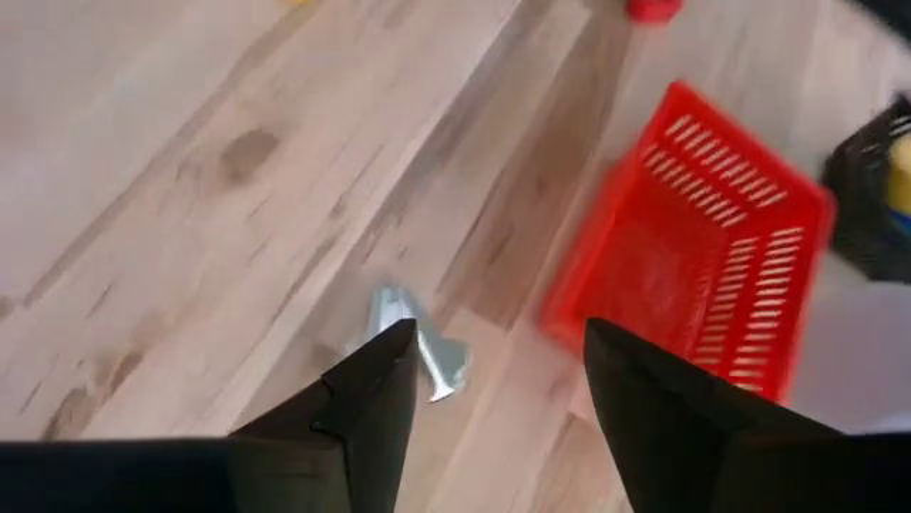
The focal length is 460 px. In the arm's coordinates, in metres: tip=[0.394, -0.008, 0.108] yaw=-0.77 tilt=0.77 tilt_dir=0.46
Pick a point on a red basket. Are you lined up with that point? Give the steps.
Red basket: at (691, 262)
Going straight down, the gripper lands at: (409, 379)
Offset right in the picture ≈ 0.171 m
Offset up in the picture ≈ 0.074 m
Picture right, in the arm's axes = (cos(yaw), sin(yaw)) = (cos(-0.77), sin(-0.77)) = (0.718, -0.696)
Picture up, in the arm's axes = (-sin(yaw), cos(yaw)) = (0.696, 0.718)
Move = offset right · picture right + offset up · picture up = 0.171 · (0.718, -0.696) + 0.074 · (0.696, 0.718) = (0.174, -0.066) m
Goal = tip + move = (0.394, -0.008) + (0.174, -0.066) = (0.568, -0.074) m
Distance to move = √(0.174² + (-0.066)²) = 0.186 m
Lined up (within 0.02 m)? 0.186 ≥ 0.02, so no
